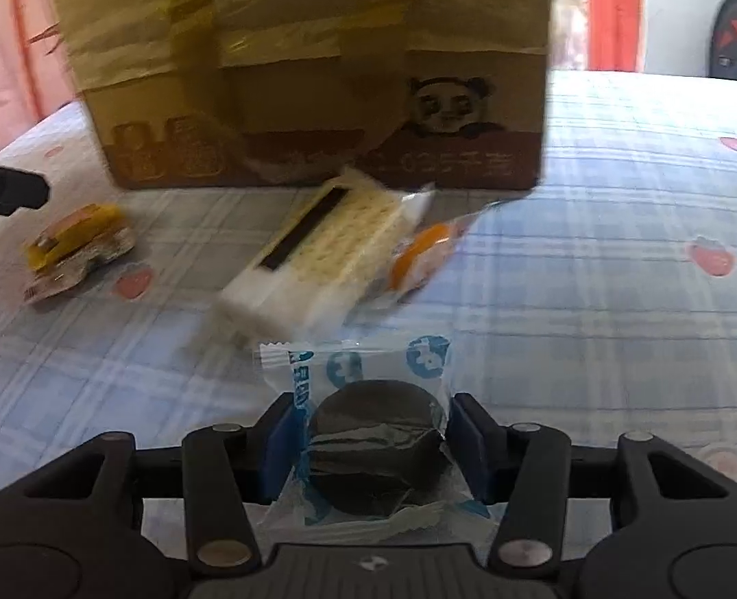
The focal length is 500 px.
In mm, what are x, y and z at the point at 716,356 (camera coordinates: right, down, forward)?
(141, 25, 174)

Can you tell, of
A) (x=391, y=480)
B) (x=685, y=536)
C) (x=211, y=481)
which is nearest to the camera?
(x=685, y=536)

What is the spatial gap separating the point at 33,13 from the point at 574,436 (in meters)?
0.801

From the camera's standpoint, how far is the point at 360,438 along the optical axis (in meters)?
0.121

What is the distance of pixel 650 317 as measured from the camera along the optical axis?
0.642 feet

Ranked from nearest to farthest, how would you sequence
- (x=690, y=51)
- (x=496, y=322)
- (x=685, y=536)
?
1. (x=685, y=536)
2. (x=496, y=322)
3. (x=690, y=51)

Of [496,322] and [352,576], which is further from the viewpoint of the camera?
[496,322]

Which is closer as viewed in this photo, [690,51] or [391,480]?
[391,480]

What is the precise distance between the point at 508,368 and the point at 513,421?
2.4 cm

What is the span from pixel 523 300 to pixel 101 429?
0.613ft

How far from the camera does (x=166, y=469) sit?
8.4cm

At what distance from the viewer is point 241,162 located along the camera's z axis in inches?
11.95

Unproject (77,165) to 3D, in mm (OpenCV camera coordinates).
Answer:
(-263, -118, 400)

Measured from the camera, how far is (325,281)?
0.660 feet

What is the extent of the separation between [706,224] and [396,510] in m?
0.232

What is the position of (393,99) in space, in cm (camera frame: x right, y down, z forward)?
(1.3, -10.4, 25.4)

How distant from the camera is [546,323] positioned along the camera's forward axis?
0.664 ft

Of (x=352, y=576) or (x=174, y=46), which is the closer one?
(x=352, y=576)

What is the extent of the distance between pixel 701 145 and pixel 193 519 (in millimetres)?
381

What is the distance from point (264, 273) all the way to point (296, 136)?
0.353 feet

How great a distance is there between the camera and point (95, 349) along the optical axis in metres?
0.224

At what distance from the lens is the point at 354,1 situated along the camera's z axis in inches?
8.70

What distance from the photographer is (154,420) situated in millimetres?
191
